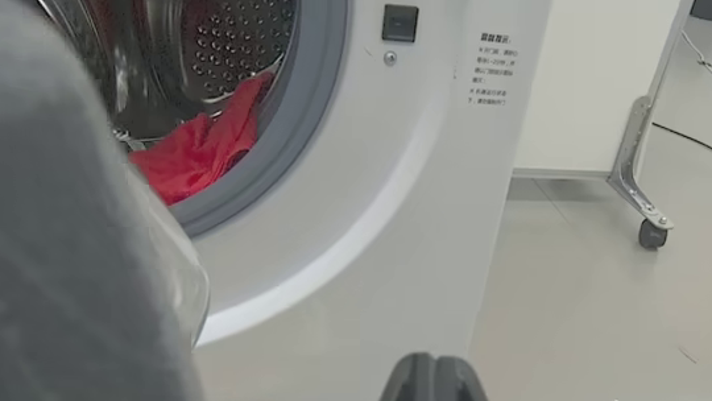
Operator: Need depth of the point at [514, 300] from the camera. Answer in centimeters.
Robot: 97cm.
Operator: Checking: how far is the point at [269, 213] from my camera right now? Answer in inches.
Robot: 17in.
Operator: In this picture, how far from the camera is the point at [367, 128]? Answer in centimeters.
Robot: 41cm.
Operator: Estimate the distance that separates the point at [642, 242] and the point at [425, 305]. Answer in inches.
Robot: 31in.
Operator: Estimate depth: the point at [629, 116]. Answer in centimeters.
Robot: 112cm.
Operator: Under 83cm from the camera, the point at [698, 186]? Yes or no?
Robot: No.
